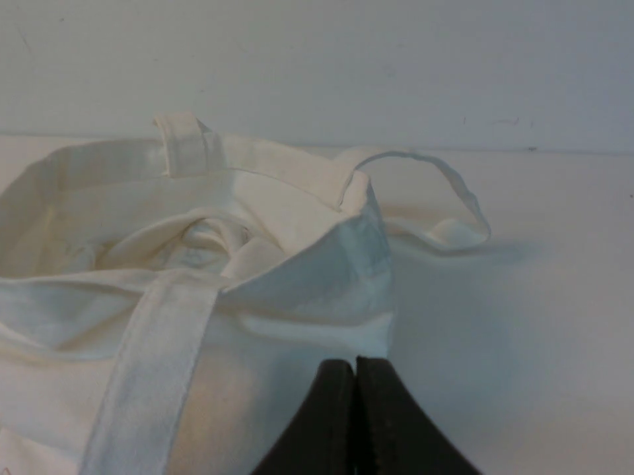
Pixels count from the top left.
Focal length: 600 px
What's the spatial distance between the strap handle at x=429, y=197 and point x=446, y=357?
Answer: Roughly 7.3 inches.
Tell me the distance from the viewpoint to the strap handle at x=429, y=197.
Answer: Roughly 19.5 inches from the viewpoint.
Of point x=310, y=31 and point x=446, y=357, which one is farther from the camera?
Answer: I'd go with point x=310, y=31.
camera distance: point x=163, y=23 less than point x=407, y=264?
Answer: no
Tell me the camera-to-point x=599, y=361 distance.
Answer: I'd say 13.8 inches.
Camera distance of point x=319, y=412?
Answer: About 3.6 inches.
